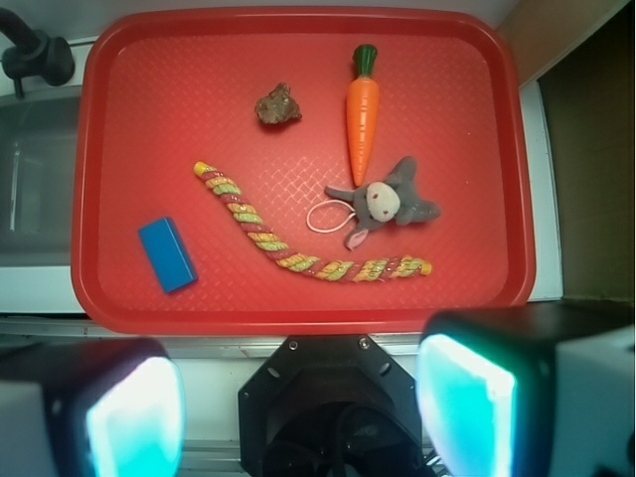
Q1. For the quickest grab of the blue block at pixel (167, 254), should the gripper parked at the right or left edge of the picture be used? Answer in JSON.
A1. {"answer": "left"}

Q2. In standard image pixel coordinates, would the check x(the blue block at pixel (167, 254)) < x(the rock at pixel (277, 104)) pass? Answer in JSON.
A2. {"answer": "yes"}

Q3. Rotate the picture 270 degrees clockwise. Does the tap at pixel (36, 55) end up below or above the toy carrot at pixel (363, 109)? Answer in JSON.
A3. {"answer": "below"}

Q4. When the wrist drifts right in the image from above the plush mouse at pixel (393, 202), is it going toward or away from the tap at pixel (36, 55)? Answer in JSON.
A4. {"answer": "away from"}

